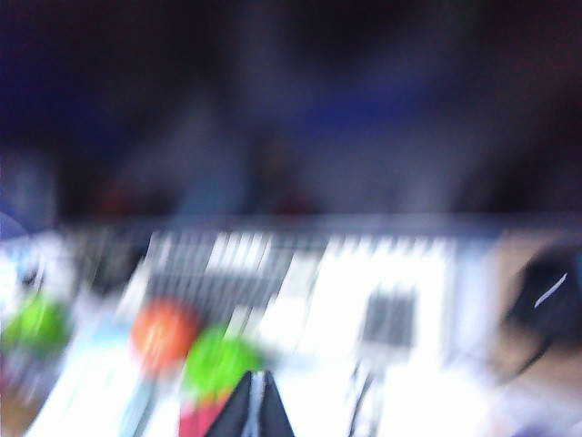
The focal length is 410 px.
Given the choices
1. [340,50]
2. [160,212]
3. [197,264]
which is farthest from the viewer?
[197,264]

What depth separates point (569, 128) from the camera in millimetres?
232

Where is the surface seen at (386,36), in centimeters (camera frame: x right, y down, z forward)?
(4.8, -9.7, 22.4)

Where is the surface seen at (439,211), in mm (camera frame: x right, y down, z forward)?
(106, -4, 306)

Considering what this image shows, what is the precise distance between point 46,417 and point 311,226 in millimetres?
382

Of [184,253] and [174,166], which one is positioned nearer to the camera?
[174,166]

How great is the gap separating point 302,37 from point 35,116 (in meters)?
0.256

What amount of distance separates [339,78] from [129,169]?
221 mm

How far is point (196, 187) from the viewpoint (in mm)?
366

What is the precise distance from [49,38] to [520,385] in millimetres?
473

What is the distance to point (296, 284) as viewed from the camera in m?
0.489

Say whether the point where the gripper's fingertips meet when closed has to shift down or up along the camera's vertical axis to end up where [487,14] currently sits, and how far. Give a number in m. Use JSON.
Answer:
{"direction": "up", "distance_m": 0.136}

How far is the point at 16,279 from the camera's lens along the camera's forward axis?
62.8cm

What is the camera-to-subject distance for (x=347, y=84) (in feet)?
0.822

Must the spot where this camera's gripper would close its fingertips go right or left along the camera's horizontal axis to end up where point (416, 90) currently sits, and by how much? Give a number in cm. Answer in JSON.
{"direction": "right", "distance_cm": 7.9}

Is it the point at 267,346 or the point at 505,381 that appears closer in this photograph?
the point at 505,381

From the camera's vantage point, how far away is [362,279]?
1.517 ft

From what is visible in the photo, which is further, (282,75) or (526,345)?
(526,345)

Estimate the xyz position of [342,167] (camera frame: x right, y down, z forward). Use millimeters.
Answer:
(34, -36, 301)

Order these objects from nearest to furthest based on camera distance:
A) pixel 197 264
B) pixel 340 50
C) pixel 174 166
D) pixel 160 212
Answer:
pixel 340 50
pixel 174 166
pixel 160 212
pixel 197 264

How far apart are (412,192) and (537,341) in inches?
7.96

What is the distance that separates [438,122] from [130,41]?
204mm

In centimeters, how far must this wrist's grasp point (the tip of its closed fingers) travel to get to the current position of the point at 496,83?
20.6

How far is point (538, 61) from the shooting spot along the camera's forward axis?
0.693 feet

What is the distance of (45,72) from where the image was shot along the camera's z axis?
313 millimetres

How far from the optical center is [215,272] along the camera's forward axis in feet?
1.789

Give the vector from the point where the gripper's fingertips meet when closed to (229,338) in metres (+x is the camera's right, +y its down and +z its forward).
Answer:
(-0.062, 0.091, 0.343)
